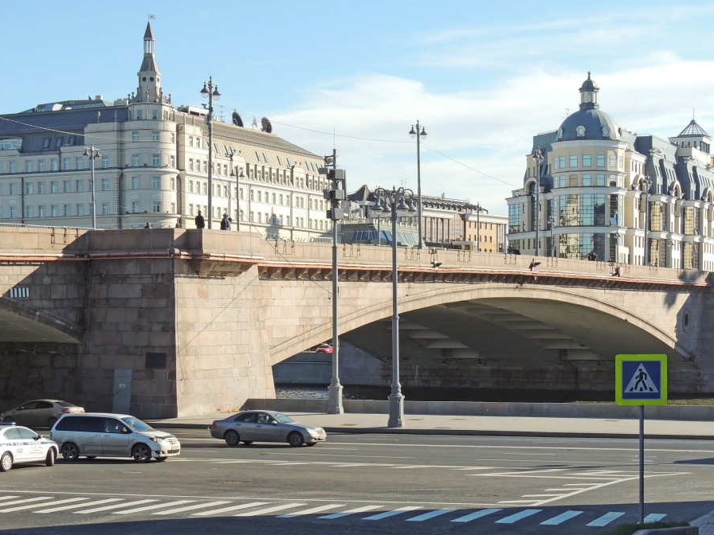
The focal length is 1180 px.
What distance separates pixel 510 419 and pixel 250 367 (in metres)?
10.9

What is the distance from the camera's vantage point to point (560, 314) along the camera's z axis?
78.0 meters

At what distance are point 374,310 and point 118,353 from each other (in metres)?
14.2

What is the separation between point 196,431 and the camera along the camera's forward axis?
42.5 m

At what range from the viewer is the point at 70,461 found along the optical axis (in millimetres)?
32955

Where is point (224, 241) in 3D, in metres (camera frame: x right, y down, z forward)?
(-5.32, -1.04, 47.09)

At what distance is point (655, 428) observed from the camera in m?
43.4

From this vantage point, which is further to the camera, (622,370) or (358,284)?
(358,284)

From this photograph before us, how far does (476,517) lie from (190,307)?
86.4 feet

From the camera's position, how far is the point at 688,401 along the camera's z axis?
76484 mm

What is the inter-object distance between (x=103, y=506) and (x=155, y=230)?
2365cm

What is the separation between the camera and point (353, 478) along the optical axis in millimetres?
27523

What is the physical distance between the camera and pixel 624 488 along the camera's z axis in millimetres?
25822

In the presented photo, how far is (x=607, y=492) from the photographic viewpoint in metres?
25.1

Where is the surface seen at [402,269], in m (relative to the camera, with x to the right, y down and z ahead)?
(2.15, 0.10, 56.18)

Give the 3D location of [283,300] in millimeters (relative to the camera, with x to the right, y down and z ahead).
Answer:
(-3218, 1444, 51309)

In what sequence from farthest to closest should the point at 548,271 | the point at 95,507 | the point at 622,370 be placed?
the point at 548,271
the point at 95,507
the point at 622,370

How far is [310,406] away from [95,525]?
97.9ft

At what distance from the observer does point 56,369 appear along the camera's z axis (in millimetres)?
46841

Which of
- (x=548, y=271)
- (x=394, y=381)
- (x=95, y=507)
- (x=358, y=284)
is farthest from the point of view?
(x=548, y=271)

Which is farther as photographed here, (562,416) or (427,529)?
(562,416)

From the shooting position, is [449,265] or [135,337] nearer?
[135,337]

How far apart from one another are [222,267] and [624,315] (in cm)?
3696
